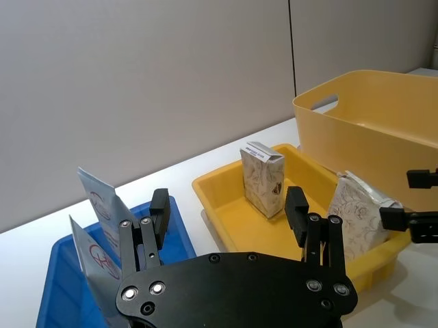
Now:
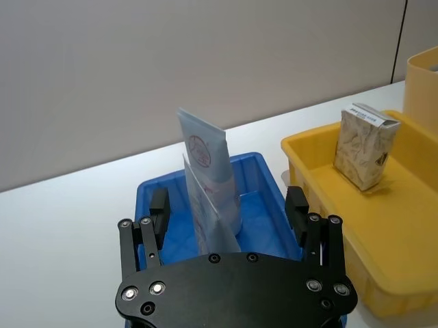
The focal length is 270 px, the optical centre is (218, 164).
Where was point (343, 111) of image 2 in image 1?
[241, 150]
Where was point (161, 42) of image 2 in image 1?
[72, 100]
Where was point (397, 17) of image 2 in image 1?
[287, 63]
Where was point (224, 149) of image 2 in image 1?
[117, 202]
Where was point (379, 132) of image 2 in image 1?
[267, 167]
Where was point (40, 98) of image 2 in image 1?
out of view
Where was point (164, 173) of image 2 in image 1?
[89, 225]
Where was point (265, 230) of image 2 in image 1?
hidden
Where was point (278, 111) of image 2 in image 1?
[200, 150]
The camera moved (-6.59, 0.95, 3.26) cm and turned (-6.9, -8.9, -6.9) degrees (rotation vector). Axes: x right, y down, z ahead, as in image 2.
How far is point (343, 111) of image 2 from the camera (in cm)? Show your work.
In image 1: (241, 150)
Lens distortion: small
Corrected for the turn = (241, 150) rotated by (6.9, 8.9, 6.9) degrees = (288, 122)
Disparity in x = 288 − 343 = -55 px
Pixels from centre = 288 − 218 = 70 px
Depth = (focal length × move right − pixels from centre × move ahead) / disparity = (270 × (-6.59) − 70 × 3.26) / (-55) = (-1779.3 − 228.2) / (-55) = -2007.5 / (-55) = 36.5 cm
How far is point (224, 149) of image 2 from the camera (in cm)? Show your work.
In image 1: (117, 202)
Lens distortion: small
Corrected for the turn = (117, 202) rotated by (6.9, 8.9, 6.9) degrees = (161, 159)
Disparity in x = 161 − 224 = -63 px
Pixels from centre = 161 − 218 = -57 px
Depth = (focal length × move right − pixels from centre × move ahead) / disparity = (270 × (-6.59) − (-57) × 3.26) / (-63) = (-1779.3 − (-185.82)) / (-63) = -1593.48 / (-63) = 25.3 cm
